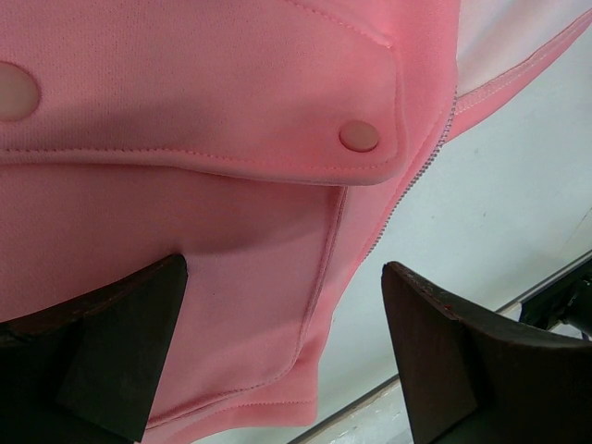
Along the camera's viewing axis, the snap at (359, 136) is 14 cm out.
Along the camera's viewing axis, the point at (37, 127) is 11 cm out.
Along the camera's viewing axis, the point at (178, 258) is 14 cm out.
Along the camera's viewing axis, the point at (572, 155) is 31 cm out.
